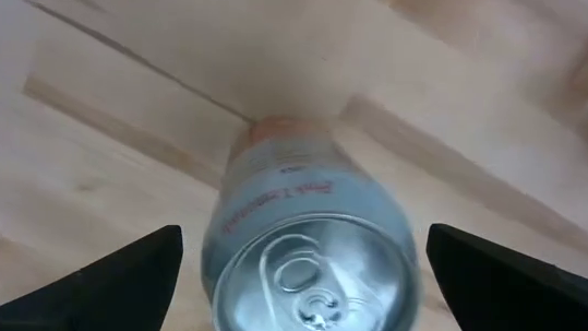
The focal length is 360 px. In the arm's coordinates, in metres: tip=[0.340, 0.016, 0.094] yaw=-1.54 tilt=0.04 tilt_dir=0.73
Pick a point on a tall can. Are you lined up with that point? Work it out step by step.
Tall can: at (311, 281)
Spot straight below the gripper: (314, 243)
Gap right in the picture ≈ -0.002 m
Gap up in the picture ≈ -0.002 m
Picture right, in the arm's axes = (cos(yaw), sin(yaw)) = (cos(-1.54), sin(-1.54)) = (0.031, -1.000)
Picture up, in the arm's axes = (-sin(yaw), cos(yaw)) = (1.000, 0.031)
Move = gap right × picture right + gap up × picture up = -0.002 × (0.031, -1.000) + (-0.002) × (1.000, 0.031) = (-0.002, 0.002) m
Target = tip + move = (0.340, 0.016) + (-0.002, 0.002) = (0.338, 0.018) m
Distance to move = √((-0.002)² + 0.002²) = 0.003 m
Lined up (within 0.02 m)? 0.003 < 0.02, so yes
